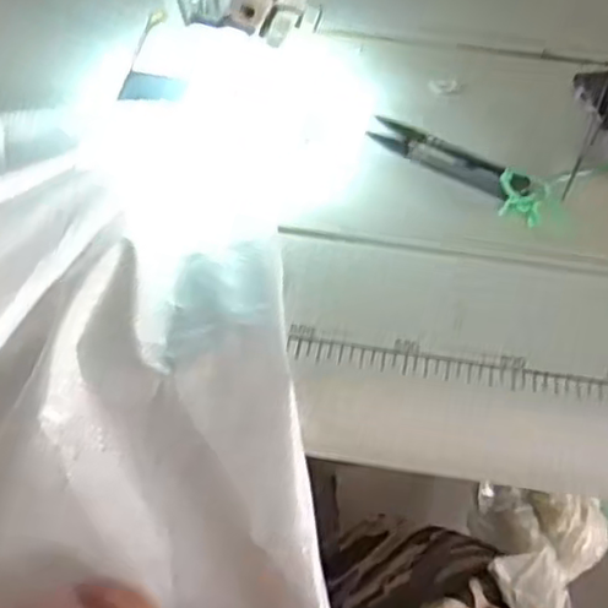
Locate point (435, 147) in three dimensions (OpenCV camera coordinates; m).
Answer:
(0.074, -0.088, 0.464)

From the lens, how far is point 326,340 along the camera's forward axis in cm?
38.7

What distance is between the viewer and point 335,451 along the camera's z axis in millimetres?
376

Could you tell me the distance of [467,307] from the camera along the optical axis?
397 mm

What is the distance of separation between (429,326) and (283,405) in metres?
0.080

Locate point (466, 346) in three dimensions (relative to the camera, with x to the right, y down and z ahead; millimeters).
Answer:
(76, 20, 384)

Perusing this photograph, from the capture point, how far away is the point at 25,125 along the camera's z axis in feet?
1.413

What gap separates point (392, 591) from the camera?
54.7 centimetres

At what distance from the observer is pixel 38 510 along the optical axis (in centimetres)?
35.7

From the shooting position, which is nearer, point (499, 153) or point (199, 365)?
point (199, 365)

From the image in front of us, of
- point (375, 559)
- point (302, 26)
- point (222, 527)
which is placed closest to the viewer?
point (222, 527)

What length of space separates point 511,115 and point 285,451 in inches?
9.73

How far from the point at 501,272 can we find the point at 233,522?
176mm

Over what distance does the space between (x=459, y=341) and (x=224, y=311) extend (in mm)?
111

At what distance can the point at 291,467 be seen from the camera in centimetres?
36.9

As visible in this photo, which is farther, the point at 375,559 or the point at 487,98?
the point at 375,559

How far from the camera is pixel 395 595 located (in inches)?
21.46

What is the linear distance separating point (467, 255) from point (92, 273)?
0.184 meters

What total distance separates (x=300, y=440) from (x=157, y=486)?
2.70 inches

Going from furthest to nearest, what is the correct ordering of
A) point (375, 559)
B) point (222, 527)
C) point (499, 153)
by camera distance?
point (375, 559) → point (499, 153) → point (222, 527)

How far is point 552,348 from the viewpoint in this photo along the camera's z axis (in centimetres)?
38.5

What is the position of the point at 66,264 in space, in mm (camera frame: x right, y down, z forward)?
(-112, -19, 388)
